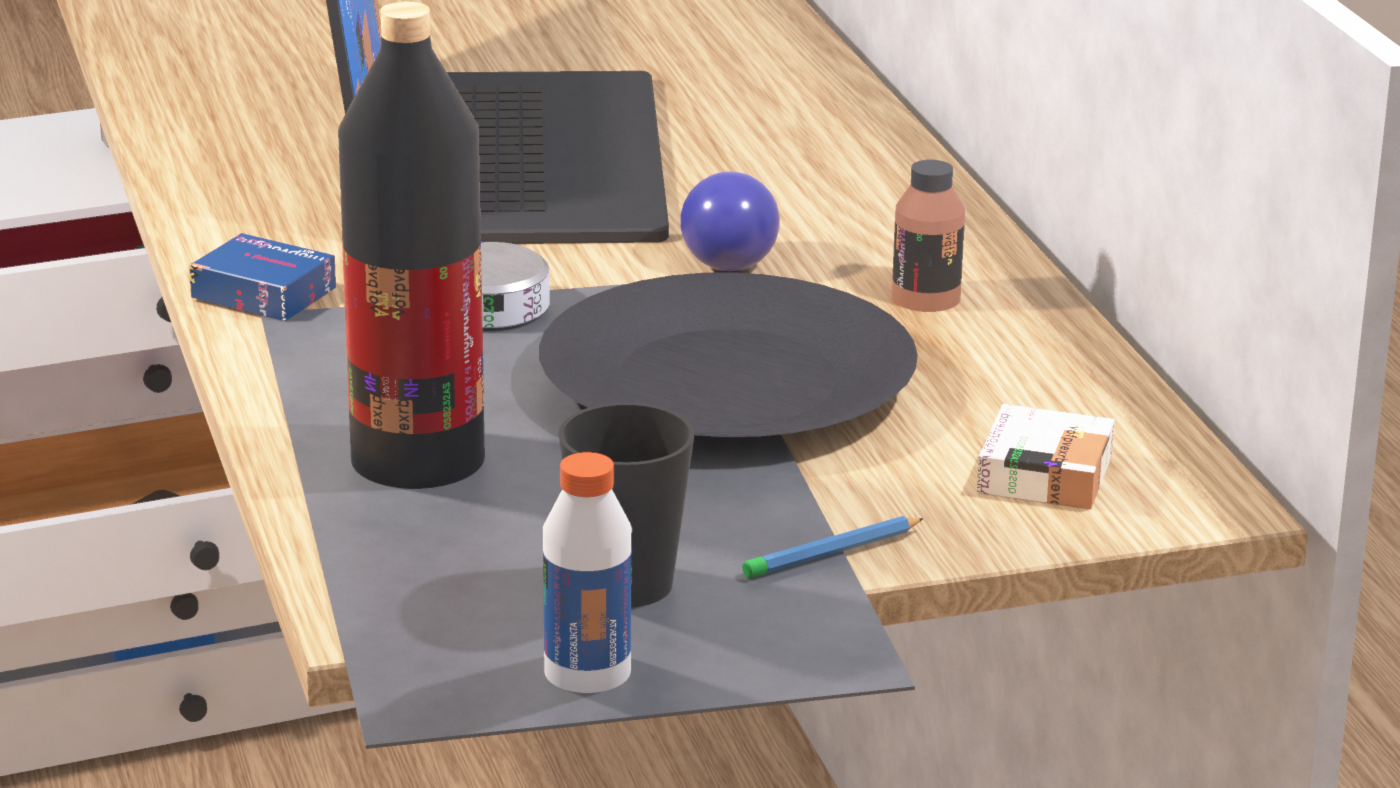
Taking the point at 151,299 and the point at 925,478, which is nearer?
the point at 925,478

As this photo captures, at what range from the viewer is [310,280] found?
7.838 ft

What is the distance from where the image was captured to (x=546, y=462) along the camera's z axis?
2183 mm

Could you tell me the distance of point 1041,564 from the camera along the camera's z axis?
6.804 ft

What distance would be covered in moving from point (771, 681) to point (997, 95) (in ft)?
2.635

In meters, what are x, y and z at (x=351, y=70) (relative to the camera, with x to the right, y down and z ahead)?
(-0.257, -0.239, 2.451)

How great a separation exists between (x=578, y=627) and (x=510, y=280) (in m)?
0.501

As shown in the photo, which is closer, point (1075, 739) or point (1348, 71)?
point (1348, 71)

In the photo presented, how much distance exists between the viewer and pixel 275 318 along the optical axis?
2375 mm

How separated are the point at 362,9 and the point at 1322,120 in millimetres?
856

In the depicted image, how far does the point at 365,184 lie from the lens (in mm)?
2061

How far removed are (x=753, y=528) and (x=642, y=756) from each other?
1.225 m

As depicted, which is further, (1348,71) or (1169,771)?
(1169,771)

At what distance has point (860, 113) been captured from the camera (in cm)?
275.2

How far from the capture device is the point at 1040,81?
251.7 cm

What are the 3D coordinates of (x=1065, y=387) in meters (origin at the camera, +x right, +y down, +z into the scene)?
(0.253, -0.004, 2.298)

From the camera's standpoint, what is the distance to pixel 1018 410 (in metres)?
2.203
